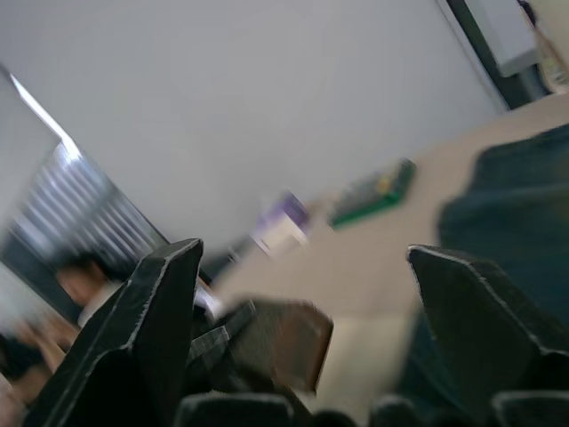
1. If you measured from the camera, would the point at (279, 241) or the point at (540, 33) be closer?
point at (540, 33)
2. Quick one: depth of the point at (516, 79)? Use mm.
661
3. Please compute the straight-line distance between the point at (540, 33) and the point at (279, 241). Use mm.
523
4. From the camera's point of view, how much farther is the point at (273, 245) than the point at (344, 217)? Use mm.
106
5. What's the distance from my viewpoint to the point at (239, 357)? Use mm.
187
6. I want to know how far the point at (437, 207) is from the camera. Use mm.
454
